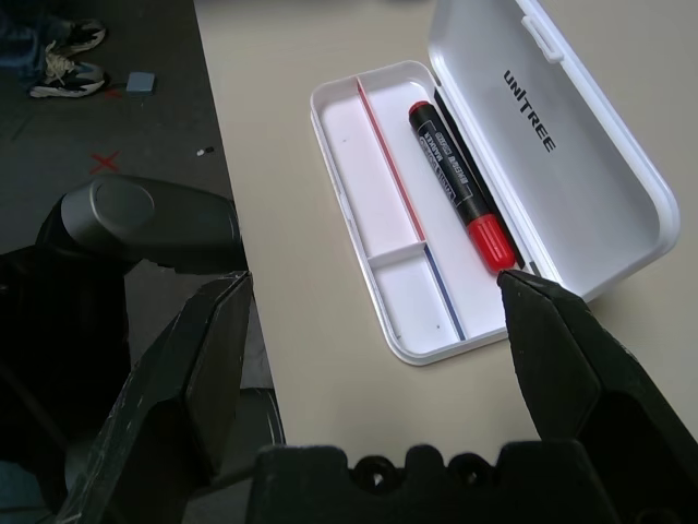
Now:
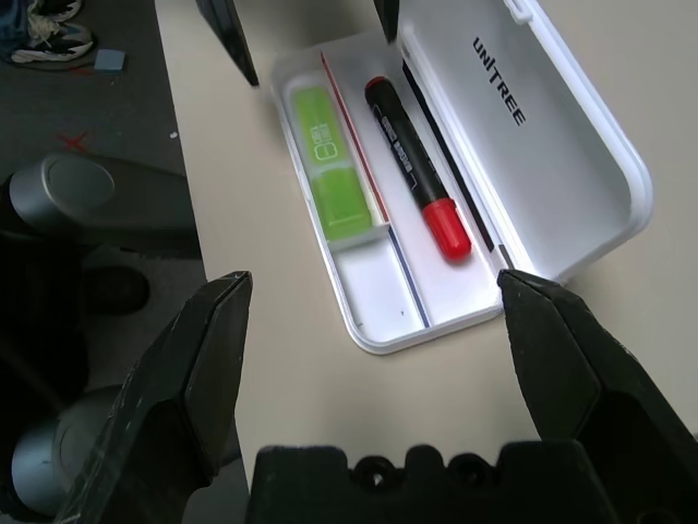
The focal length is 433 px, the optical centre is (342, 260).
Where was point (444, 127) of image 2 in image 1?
[476, 153]
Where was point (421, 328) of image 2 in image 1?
[457, 340]
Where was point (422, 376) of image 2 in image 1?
[458, 386]
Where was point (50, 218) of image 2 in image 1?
[96, 236]
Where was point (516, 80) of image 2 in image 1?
[546, 110]
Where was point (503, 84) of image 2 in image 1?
[533, 114]
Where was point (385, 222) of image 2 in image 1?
[421, 240]
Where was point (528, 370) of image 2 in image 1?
on the gripper
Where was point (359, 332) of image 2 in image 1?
[399, 344]
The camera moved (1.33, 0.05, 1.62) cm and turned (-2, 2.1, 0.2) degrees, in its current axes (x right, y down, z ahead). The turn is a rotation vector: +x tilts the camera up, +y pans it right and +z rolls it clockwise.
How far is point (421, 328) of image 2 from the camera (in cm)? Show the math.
Same point in image 1: (457, 340)
Lens distortion: small
With the camera's turn undone = (457, 340) rotated by (2, -2.1, -0.2) degrees = (440, 323)
Disparity in x = 440 - 421 = 19 px
Pixels from centre = 440 - 342 = 98 px
Depth = (focal length * move right - pixels from centre * move ahead) / disparity = (433 * 1.33 - 98 * 1.62) / 19 = (575.89 - 158.76) / 19 = 417.13 / 19 = 22.0 cm
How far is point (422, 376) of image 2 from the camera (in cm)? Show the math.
Same point in image 1: (458, 386)
Lens distortion: small
With the camera's turn undone = (458, 386) rotated by (2, -2.1, -0.2) degrees = (441, 368)
Disparity in x = 441 - 422 = 19 px
Pixels from centre = 441 - 342 = 99 px
Depth = (focal length * move right - pixels from centre * move ahead) / disparity = (433 * 1.33 - 99 * 1.62) / 19 = (575.89 - 160.38) / 19 = 415.51 / 19 = 21.9 cm
